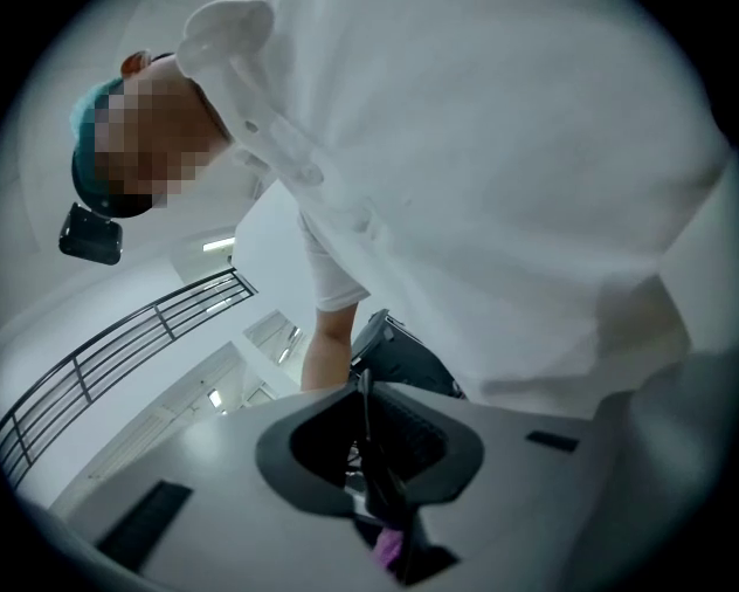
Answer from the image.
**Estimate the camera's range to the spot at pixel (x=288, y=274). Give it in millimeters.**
Maybe 2451 mm.

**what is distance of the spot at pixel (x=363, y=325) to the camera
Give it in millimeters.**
I'd estimate 2312 mm.

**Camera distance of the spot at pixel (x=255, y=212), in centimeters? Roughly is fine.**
The camera is 218 cm from the spot at pixel (x=255, y=212).

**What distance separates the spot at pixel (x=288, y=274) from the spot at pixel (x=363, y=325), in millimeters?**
1331 mm

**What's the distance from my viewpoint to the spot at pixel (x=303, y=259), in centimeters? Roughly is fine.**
About 226 cm.

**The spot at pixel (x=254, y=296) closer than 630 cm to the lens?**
yes

